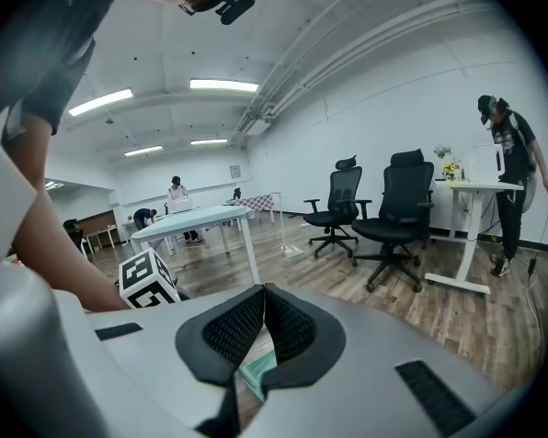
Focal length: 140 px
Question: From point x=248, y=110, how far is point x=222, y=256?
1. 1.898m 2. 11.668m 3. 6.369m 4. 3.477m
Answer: 4

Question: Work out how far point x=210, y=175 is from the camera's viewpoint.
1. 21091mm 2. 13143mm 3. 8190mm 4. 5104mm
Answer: 4

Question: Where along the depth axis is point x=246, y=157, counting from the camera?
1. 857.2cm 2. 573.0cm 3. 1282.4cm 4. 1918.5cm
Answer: 2

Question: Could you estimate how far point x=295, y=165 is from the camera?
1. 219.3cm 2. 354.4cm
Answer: 2

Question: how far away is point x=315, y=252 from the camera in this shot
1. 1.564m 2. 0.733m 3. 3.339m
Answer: 1

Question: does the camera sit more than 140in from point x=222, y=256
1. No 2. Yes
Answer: 1

